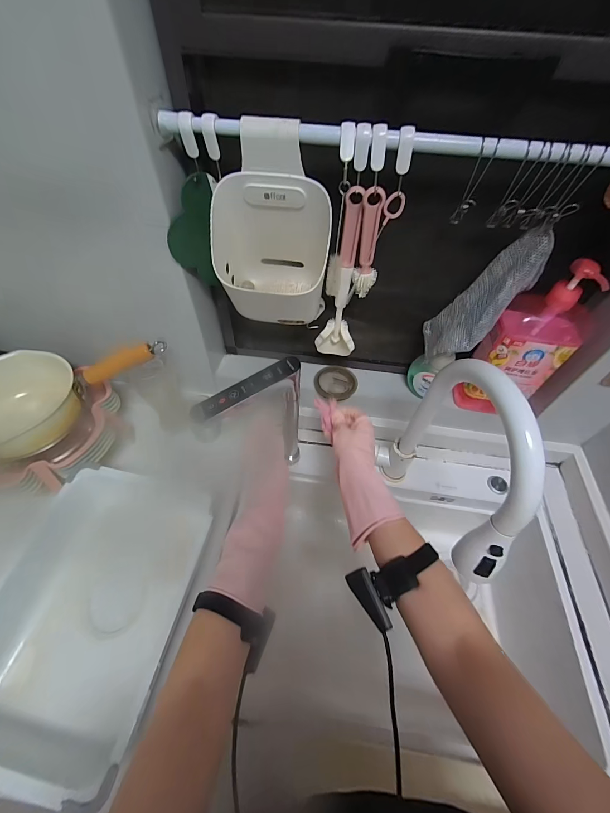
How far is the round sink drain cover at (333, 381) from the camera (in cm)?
63.3
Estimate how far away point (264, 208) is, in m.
0.41
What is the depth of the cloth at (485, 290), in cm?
48.6
